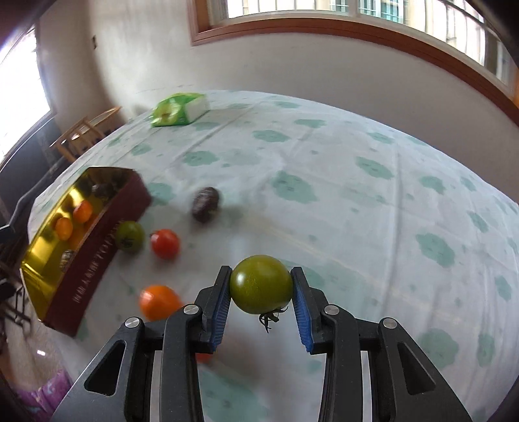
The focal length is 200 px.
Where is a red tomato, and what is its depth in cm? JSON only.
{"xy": [164, 241], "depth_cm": 18.0}
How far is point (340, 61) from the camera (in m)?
0.486
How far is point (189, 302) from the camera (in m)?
0.162
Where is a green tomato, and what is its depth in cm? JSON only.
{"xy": [260, 286], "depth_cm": 9.8}
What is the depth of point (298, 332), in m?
0.142
